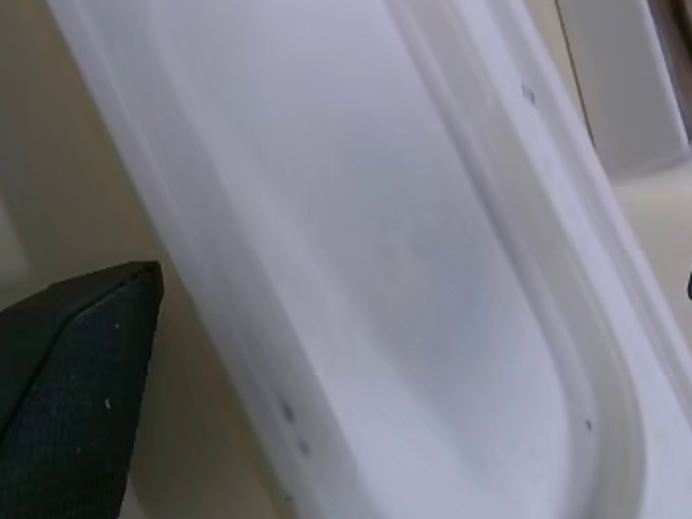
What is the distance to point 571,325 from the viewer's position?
151 millimetres

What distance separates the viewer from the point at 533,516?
0.451 ft

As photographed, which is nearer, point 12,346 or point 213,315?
point 12,346

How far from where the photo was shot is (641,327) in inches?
6.10

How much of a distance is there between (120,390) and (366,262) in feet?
0.176

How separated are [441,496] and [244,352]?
0.043 meters

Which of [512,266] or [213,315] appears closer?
[213,315]

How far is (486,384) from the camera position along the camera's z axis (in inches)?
5.47

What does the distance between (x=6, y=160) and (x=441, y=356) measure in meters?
0.075

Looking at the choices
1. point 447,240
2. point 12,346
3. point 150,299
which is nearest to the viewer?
point 12,346

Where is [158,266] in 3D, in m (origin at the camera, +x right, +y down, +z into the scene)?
(-0.024, 0.001, 0.102)

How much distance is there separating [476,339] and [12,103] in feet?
0.280

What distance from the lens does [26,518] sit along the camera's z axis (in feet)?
0.211

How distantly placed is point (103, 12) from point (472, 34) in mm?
71

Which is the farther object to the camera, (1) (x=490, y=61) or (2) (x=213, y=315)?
(1) (x=490, y=61)

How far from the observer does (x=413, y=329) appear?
0.436ft

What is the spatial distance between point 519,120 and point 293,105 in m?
0.047

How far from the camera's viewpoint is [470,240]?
14.5 cm

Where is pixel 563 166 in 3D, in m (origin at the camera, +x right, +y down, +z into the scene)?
(0.043, -0.019, 0.152)

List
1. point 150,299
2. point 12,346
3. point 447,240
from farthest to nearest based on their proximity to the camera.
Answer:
point 447,240
point 150,299
point 12,346

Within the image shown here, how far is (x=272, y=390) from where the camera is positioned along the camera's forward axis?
10.9 centimetres

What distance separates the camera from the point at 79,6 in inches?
4.40

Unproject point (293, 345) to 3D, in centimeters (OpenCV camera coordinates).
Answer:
(-0.8, 1.2, 11.5)
